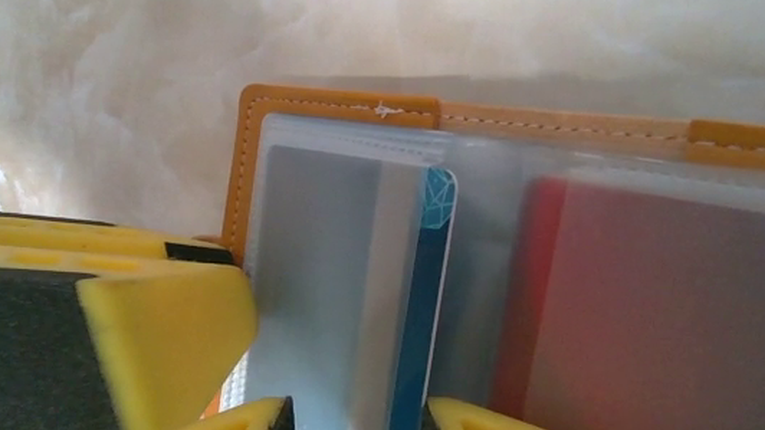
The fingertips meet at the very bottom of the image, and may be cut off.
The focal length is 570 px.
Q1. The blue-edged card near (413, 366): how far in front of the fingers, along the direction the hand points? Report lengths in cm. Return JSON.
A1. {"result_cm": 0.9}

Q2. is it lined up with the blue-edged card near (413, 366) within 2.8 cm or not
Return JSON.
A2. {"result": true}

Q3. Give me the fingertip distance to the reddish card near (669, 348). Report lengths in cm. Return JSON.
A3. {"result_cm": 4.9}

